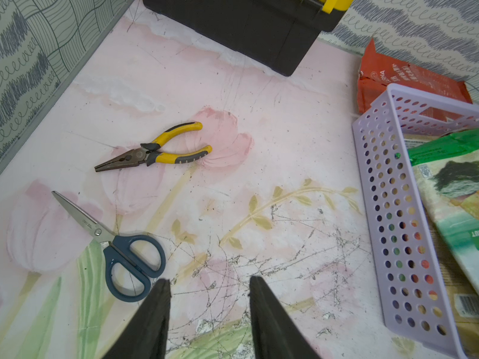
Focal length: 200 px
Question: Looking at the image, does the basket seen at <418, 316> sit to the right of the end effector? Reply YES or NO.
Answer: YES

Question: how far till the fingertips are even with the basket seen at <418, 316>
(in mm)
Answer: 71

